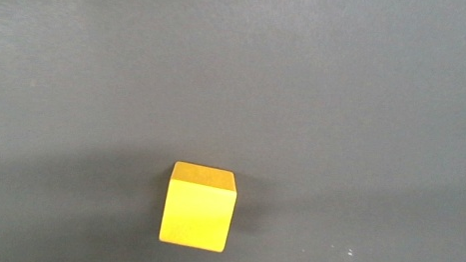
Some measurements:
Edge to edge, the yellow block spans 5 cm.
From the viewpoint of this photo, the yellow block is 28 cm away.
